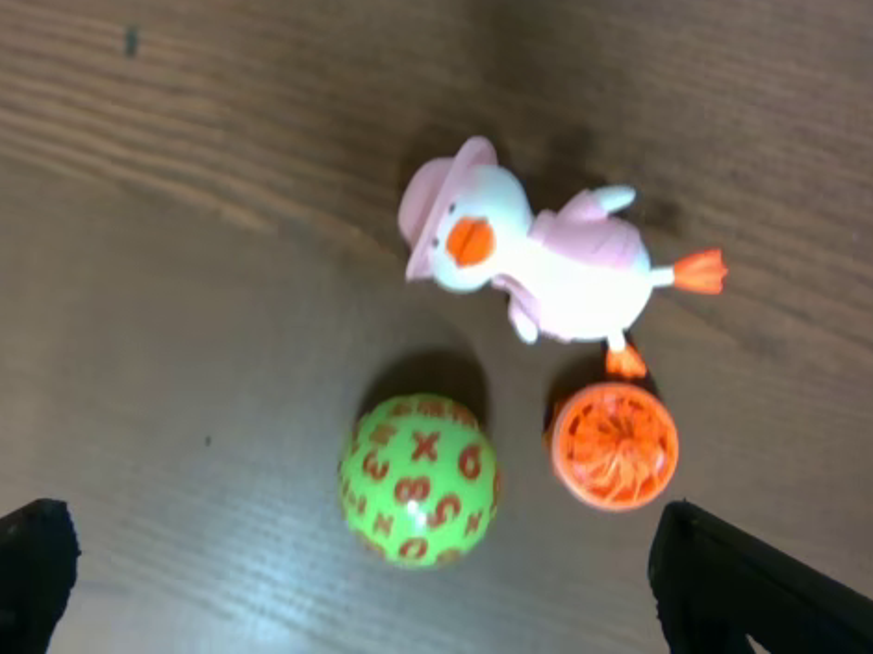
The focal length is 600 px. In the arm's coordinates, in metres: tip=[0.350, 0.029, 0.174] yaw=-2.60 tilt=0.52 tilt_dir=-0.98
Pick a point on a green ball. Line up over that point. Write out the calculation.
Green ball: pixel (419, 475)
Where the gripper would land: (359, 432)
Gap right in the image: about 0.022 m
Gap up in the image: about -0.012 m
Image right, in the arm's axes = (cos(yaw), sin(yaw)) = (cos(-2.60), sin(-2.60)) = (-0.857, -0.516)
Image up, in the arm's axes = (-sin(yaw), cos(yaw)) = (0.516, -0.857)
Move = gap right * image right + gap up * image up = 0.022 * (-0.857, -0.516) + (-0.012) * (0.516, -0.857) = (-0.025, -0.001) m
New position = tip + move = (0.350, 0.029) + (-0.025, -0.001) = (0.325, 0.028) m
Distance to move = sqrt((-0.025)^2 + (-0.001)^2) = 0.025 m
Lined up before the move (within 0.02 m)? 0.025 >= 0.02, so no
